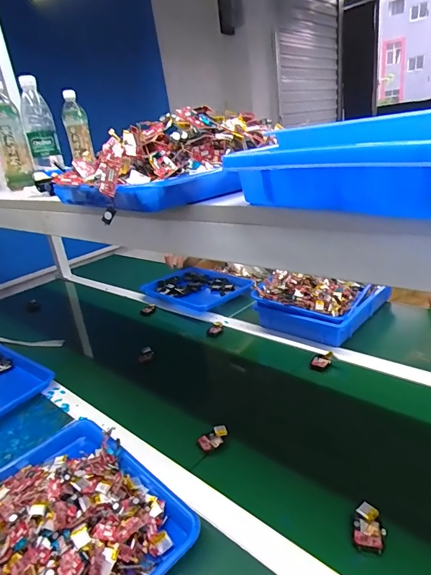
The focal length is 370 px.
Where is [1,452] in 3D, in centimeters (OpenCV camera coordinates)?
(-38.3, 29.6, 66.9)

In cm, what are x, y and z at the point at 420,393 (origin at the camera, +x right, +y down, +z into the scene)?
(37.3, 19.3, 68.2)

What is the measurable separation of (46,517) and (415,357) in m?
0.715

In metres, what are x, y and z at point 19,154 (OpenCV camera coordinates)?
(-0.397, -0.270, 0.757)

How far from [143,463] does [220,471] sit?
0.403 feet

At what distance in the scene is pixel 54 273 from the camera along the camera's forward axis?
187.6 cm

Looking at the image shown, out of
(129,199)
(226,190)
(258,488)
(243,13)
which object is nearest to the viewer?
(129,199)

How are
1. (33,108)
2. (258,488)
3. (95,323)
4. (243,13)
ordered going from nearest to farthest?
(258,488)
(33,108)
(95,323)
(243,13)

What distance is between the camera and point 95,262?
1.911 m

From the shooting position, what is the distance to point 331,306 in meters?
0.842

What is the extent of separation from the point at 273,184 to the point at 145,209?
4.74 inches

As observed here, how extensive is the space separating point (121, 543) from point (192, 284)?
81.7 centimetres

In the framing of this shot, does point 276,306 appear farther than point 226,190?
Yes

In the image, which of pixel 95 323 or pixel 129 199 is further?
pixel 95 323

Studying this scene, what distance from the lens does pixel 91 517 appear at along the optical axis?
0.466 metres

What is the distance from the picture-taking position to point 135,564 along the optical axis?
1.469 feet

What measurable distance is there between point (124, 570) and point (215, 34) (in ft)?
8.977

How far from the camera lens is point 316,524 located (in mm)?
525

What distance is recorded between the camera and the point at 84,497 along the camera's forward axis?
499 millimetres

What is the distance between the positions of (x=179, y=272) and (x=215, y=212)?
3.245 feet

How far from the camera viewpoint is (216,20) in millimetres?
2326

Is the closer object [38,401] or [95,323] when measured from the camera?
[38,401]

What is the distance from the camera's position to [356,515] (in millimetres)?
472
